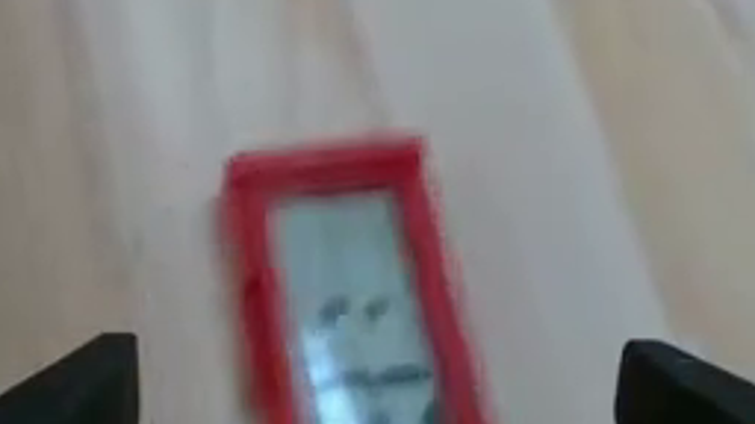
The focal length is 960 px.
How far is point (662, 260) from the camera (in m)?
0.18
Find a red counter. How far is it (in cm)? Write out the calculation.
Pixel: (361, 366)
Edge pixels: (247, 355), (457, 310)
Apparent span = √((457 − 247)² + (355 − 310)²) = 215 px
Physical span ≈ 3.5 cm
Depth = focal length × physical span ÷ apparent span = 960 × 3.5 ÷ 215 = 15.6 cm
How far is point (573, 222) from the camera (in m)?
0.18
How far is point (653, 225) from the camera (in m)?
0.19
